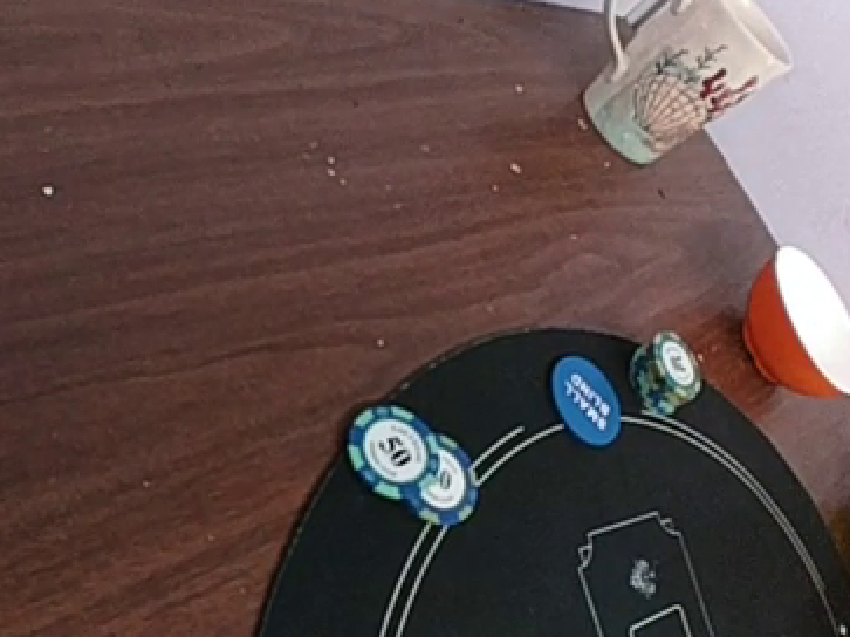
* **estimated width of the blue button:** 48 mm.
